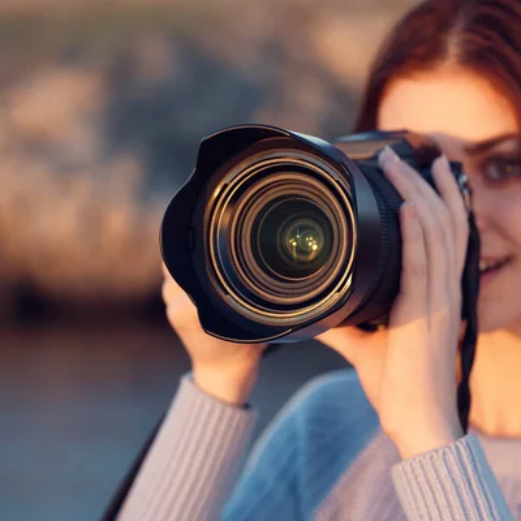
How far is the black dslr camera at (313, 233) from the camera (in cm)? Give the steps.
Opposite edges: (159, 233), (401, 233)
True span ≈ 10.7 cm
Span in the image = 401 − 159 = 242 px
Focal length ≈ 1980 px
Depth = focal length × true span ÷ span in the image = 1980 × 10.7 ÷ 242 = 87.5 cm
